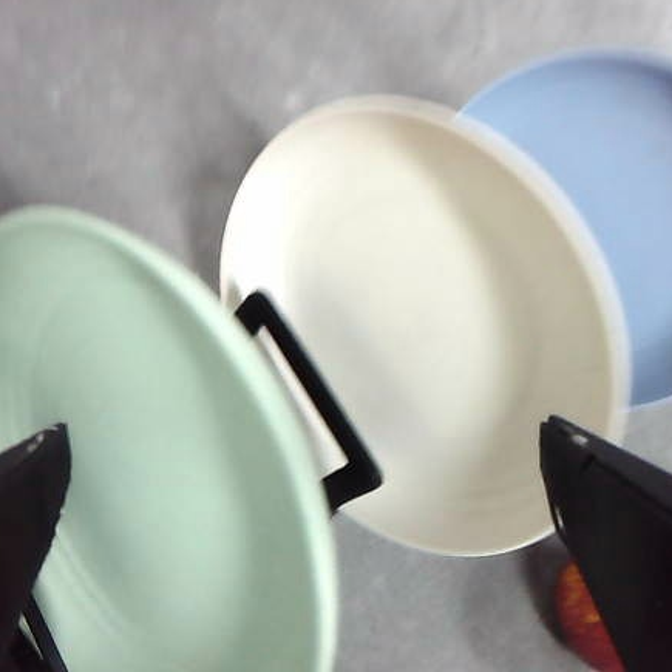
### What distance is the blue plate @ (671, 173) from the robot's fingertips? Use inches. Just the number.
12.9

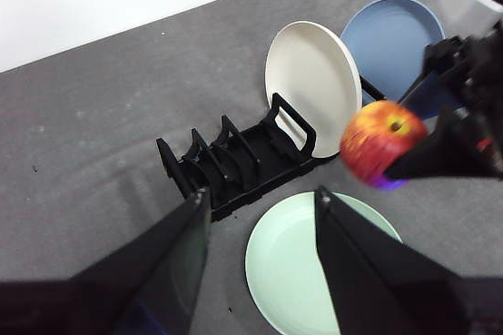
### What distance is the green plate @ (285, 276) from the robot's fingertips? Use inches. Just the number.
16.6

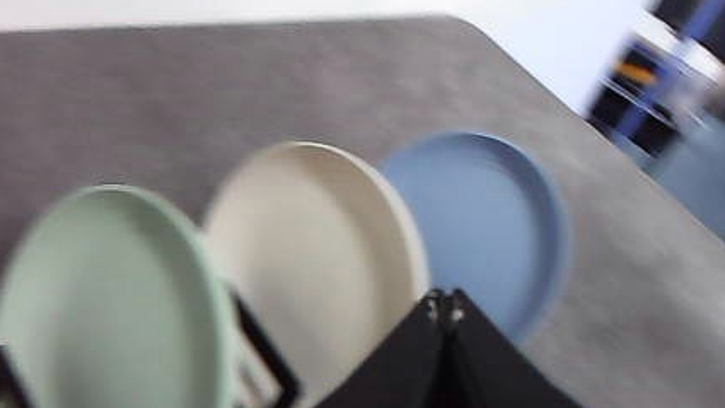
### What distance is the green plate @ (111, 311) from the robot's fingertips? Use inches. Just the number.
14.6

